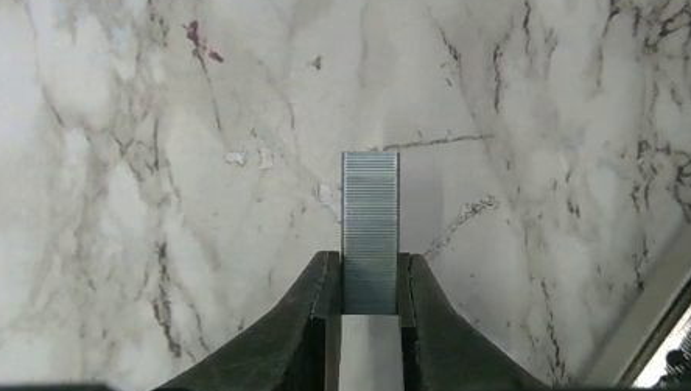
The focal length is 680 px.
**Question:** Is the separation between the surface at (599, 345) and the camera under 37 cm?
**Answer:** Yes

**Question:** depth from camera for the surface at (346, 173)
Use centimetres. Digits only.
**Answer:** 14.9

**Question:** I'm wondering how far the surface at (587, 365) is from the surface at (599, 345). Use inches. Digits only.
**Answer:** 0.2

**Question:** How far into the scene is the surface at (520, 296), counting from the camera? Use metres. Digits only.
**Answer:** 0.168

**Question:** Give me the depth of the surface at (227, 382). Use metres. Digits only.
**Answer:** 0.080

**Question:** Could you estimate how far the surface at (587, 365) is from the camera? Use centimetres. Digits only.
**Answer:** 16.4

